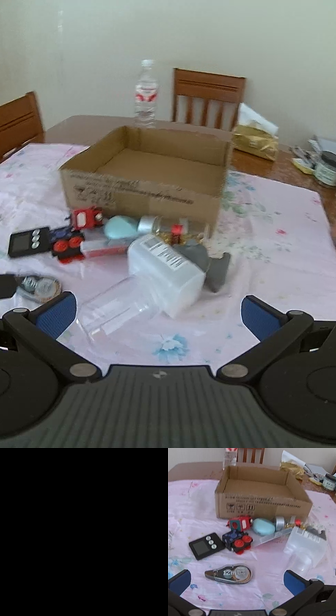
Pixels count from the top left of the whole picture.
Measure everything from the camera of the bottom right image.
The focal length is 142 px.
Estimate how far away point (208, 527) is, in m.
0.347
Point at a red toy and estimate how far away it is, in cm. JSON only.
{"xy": [239, 523], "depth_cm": 30.4}
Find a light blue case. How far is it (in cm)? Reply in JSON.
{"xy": [263, 529], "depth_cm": 33.1}
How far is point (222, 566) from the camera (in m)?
0.276
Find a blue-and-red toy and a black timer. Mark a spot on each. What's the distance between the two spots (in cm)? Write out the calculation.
Blue-and-red toy: at (237, 541), depth: about 28.7 cm
Black timer: at (206, 545), depth: about 30.0 cm
Difference in the image plane: about 6.9 cm
Depth difference = 30.0 - 28.7 = 1.3 cm
Straight-line distance = sqrt(difference in the image plane^2 + depth difference^2) = sqrt(6.9^2 + 1.3^2) = 7.0 cm
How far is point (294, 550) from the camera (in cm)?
27.4
